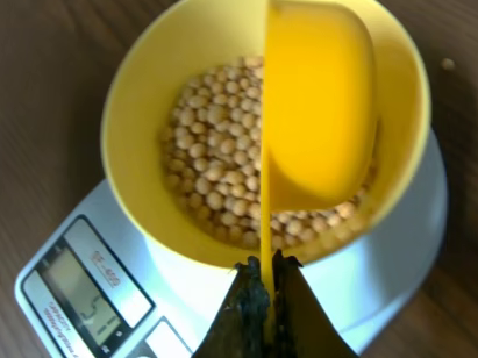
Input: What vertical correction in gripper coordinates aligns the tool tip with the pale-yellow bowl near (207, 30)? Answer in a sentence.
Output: The up/down offset of the pale-yellow bowl near (207, 30) from the tool axis, in the gripper frame, is 2 inches up.
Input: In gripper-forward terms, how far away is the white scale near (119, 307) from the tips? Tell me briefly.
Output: Something like 3 inches.
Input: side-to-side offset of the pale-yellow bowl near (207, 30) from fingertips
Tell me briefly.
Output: 1 inch to the left, more or less.
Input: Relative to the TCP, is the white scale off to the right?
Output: no
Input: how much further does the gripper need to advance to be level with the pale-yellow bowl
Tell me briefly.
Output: 4 inches in the pointing direction.
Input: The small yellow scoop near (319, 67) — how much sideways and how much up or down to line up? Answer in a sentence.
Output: Correction is 1 inch to the right and 2 inches up.
